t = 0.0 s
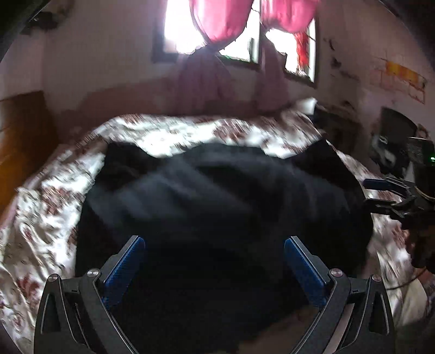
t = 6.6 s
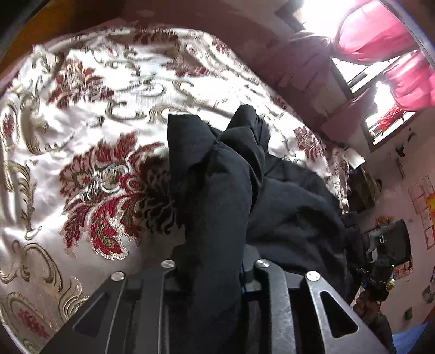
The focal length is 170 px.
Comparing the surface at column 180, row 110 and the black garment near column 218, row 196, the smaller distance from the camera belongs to the black garment near column 218, row 196.
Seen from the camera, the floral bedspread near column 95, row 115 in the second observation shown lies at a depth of 20.2 cm.
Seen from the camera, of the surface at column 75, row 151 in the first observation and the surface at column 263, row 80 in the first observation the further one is the surface at column 263, row 80 in the first observation.
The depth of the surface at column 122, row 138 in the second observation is 18.9 cm.
